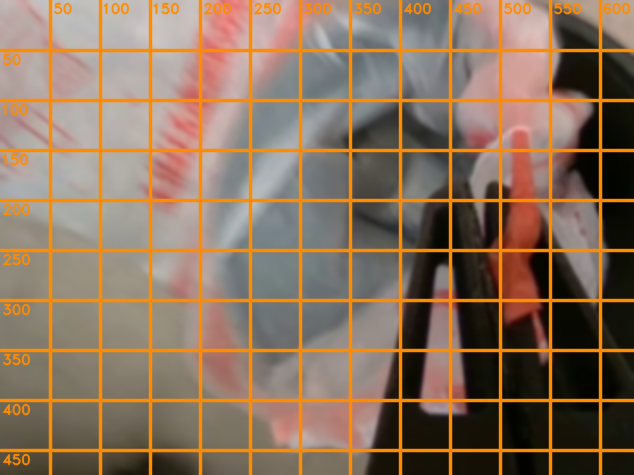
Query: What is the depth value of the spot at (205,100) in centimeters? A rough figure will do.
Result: approximately 61 cm
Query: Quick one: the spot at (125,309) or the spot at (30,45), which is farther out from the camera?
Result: the spot at (125,309)
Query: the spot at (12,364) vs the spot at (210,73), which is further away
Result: the spot at (12,364)
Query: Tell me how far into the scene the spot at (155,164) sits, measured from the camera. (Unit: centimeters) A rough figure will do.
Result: approximately 62 cm
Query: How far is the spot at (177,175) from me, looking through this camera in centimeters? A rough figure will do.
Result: approximately 62 cm
